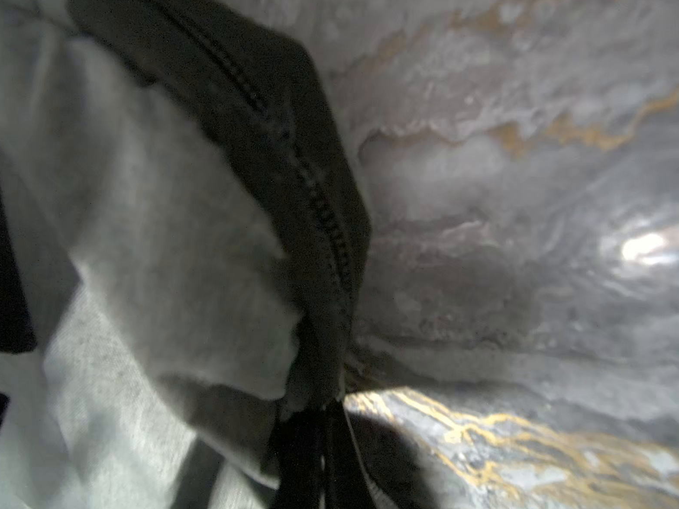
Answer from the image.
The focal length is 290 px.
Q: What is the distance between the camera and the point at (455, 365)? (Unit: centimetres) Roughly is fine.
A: 8 cm or so.
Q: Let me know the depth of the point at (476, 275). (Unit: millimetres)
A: The point at (476, 275) sits about 69 mm away.
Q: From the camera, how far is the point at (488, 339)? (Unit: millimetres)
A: The depth is 73 mm.
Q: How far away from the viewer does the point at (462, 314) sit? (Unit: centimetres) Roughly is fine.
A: Depth: 7 cm.
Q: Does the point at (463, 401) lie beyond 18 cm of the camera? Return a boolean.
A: false
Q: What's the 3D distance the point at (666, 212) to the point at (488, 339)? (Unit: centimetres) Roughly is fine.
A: I'd say 4 cm.
